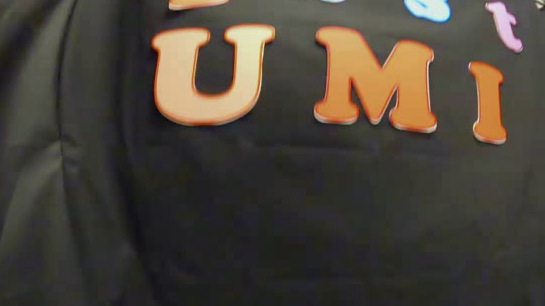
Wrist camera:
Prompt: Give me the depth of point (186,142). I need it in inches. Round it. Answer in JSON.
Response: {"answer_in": 30}

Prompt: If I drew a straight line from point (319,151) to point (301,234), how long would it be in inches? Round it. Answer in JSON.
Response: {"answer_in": 9}

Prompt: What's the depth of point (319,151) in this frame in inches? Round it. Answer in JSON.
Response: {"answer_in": 30}

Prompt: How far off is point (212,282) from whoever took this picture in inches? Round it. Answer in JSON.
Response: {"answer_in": 28}

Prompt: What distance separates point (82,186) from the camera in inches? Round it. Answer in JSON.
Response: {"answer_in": 28}

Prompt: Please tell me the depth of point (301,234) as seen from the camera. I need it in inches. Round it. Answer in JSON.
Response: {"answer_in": 28}

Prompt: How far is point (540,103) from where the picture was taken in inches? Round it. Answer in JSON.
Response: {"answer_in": 32}

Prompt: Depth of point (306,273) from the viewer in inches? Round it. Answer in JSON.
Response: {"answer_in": 28}

